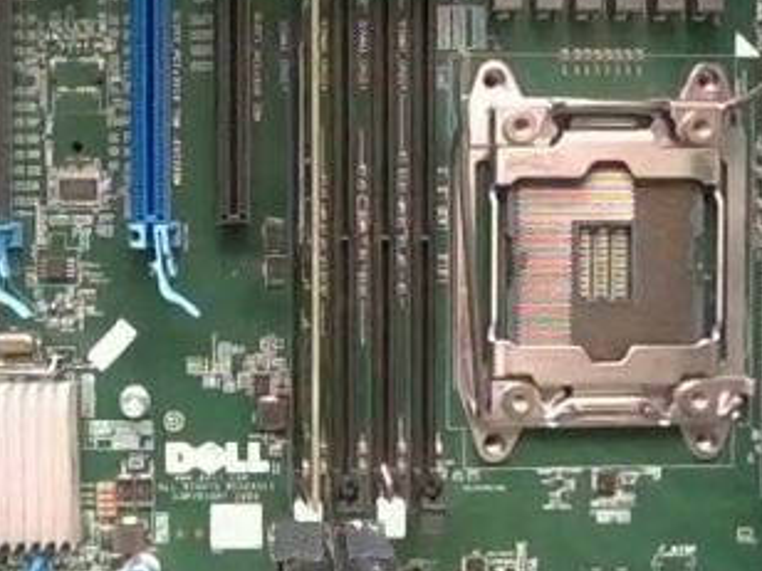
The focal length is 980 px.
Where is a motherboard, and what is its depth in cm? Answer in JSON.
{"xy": [327, 176], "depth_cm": 24.9}
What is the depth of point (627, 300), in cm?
25.1
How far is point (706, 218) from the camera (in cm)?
25.2
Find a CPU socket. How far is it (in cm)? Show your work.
Pixel: (597, 208)
Endpoints: (597, 102), (604, 426)
Apparent size = √((604 − 597)² + (426 − 102)²) = 324 px
True size ≈ 8.3 cm
Depth = focal length × true size ÷ apparent size = 980 × 8.3 ÷ 324 = 25.1 cm
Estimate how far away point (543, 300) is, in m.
0.250
